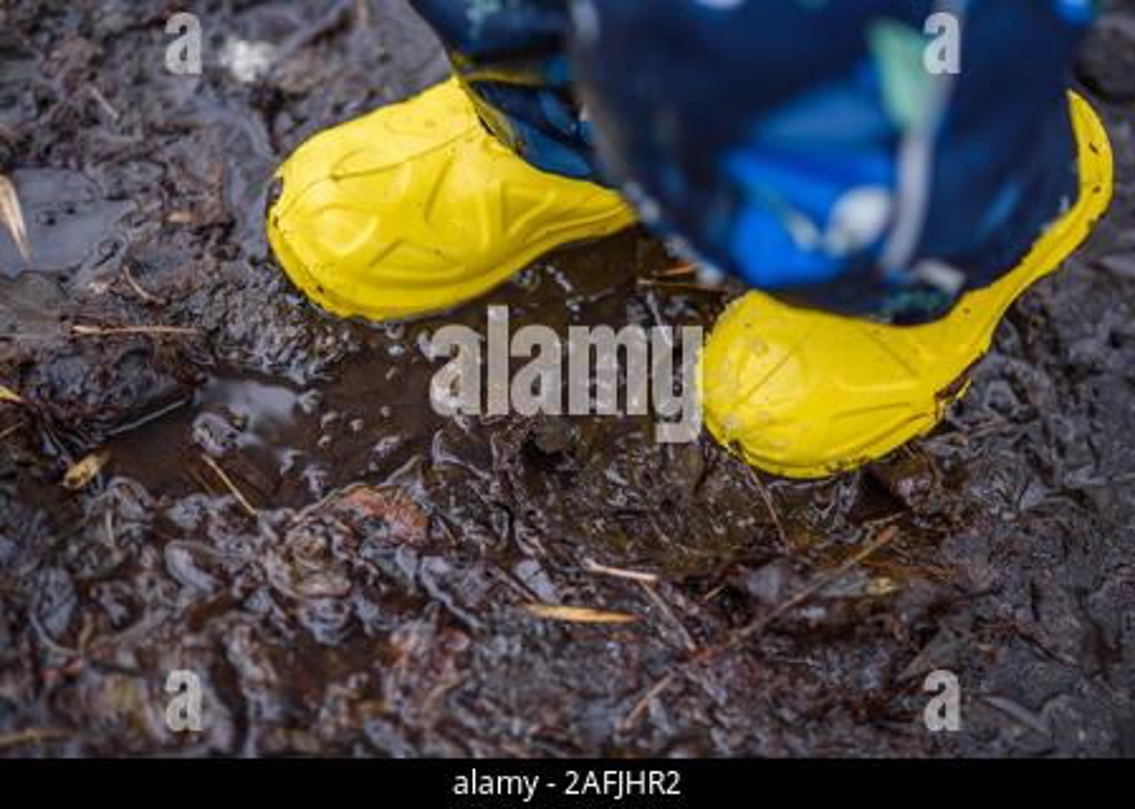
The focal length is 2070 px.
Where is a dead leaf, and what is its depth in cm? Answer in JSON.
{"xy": [580, 615], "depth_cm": 75.3}
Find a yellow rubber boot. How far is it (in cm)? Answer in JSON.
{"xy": [868, 365], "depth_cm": 75.7}
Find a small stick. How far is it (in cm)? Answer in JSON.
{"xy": [764, 620], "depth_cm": 74.6}
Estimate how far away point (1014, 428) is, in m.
0.80
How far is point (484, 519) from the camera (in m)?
0.77
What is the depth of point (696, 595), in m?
0.75
